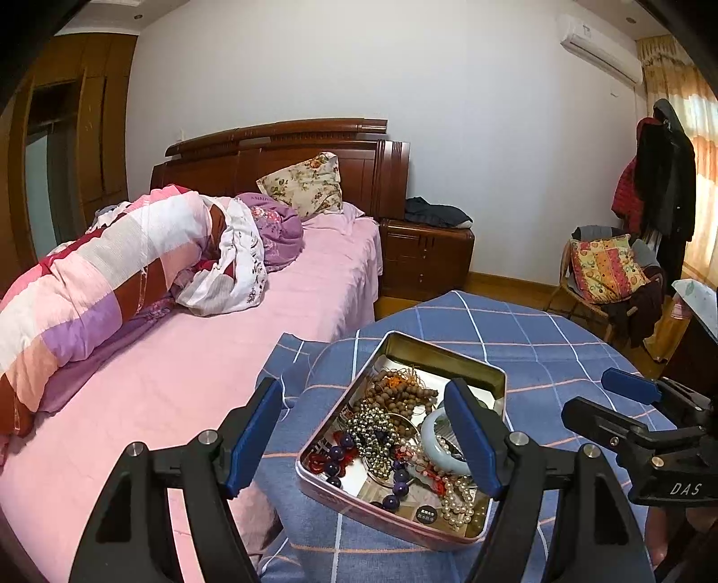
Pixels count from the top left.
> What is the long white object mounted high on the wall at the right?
It is an air conditioner.
> How far is pixel (289, 103) from where the picture was taken in cm? Roughly is fine. Number only.
145
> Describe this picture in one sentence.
A bedroom with an unmade bed is seen behind black and blue gripper jaws, which are around an open tin of beaded jewellery on a cloth-covered surface.
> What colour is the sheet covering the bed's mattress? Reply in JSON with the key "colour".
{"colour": "pink"}
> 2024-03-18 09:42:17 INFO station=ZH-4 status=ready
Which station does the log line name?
The log line names station ZH-4.
> What distance is the wooden nightstand at (426, 260) from the camera at in cm? Roughly is fine. Number only.
151
> Which one's further back, pixel (550, 154) or the pink metal tin at (314, 486)?
pixel (550, 154)
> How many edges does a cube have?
A cube has twelve edges.
